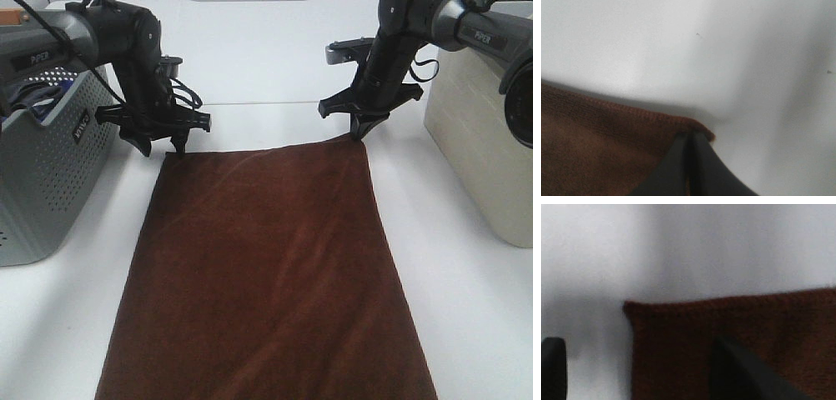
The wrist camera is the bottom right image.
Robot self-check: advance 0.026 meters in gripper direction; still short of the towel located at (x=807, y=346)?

no

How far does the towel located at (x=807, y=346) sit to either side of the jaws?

right by 0.060 meters

